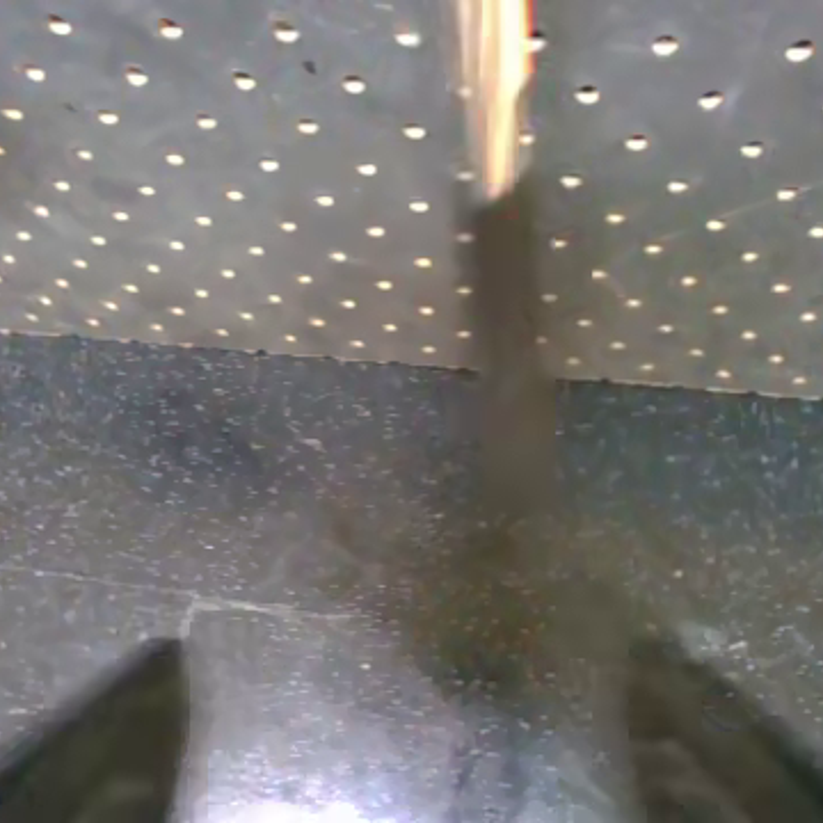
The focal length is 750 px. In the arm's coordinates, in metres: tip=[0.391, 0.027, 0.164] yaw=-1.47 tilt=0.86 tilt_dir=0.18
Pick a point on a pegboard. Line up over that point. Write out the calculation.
Pegboard: at (158, 172)
Spot straight below the gripper: (449, 680)
Error right in the image ~ -0.077 m
Error up in the image ~ 0.125 m
Image right, in the arm's axes = (cos(yaw), sin(yaw)) = (cos(-1.47), sin(-1.47)) = (0.101, -0.995)
Image up, in the arm's axes = (-sin(yaw), cos(yaw)) = (0.995, 0.101)
Move = error right * image right + error up * image up = -0.077 * (0.101, -0.995) + 0.125 * (0.995, 0.101) = (0.117, 0.089) m
Goal = tip + move = (0.391, 0.027) + (0.117, 0.089) = (0.508, 0.116) m
Length of the move = sqrt(0.117**2 + 0.089**2) = 0.147 m
Lined up already (within 0.02 m)? 0.147 >= 0.02, so no
